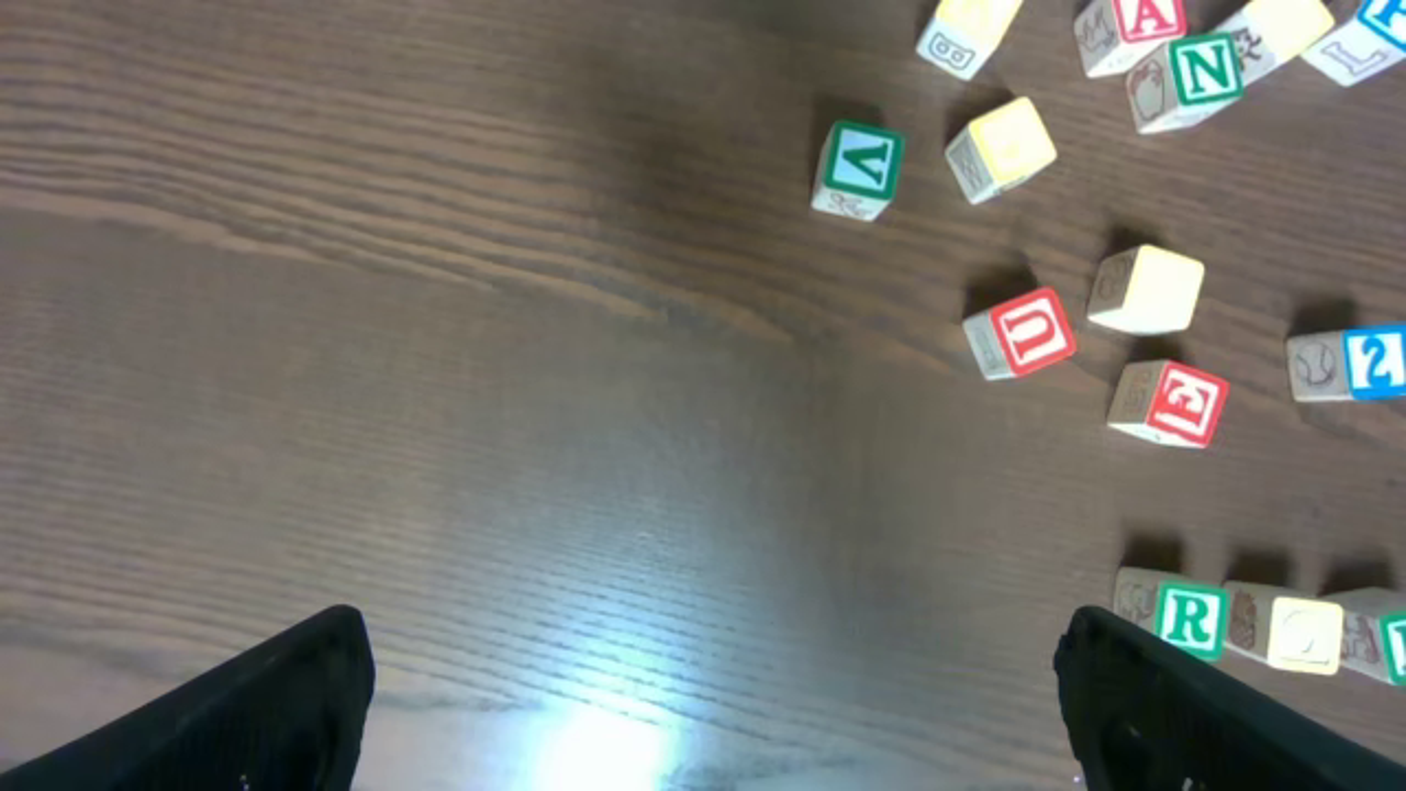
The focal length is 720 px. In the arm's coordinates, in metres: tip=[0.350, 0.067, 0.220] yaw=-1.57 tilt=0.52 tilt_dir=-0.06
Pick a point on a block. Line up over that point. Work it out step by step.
Block: at (855, 168)
Spot straight below the gripper: (686, 503)
Offset right in the image ≈ 0.068 m
Offset up in the image ≈ 0.142 m
Image right, in the arm's axes = (cos(yaw), sin(yaw)) = (cos(-1.57), sin(-1.57)) = (0.001, -1.000)
Image up, in the arm's axes = (-sin(yaw), cos(yaw)) = (1.000, 0.001)
Move = offset right * image right + offset up * image up = 0.068 * (0.001, -1.000) + 0.142 * (1.000, 0.001) = (0.142, -0.068) m
New position = tip + move = (0.350, 0.067) + (0.142, -0.068) = (0.492, -0.001) m
Length of the move = sqrt(0.142^2 + (-0.068)^2) = 0.157 m
Lined up before moving (within 0.02 m)? 0.157 >= 0.02, so no
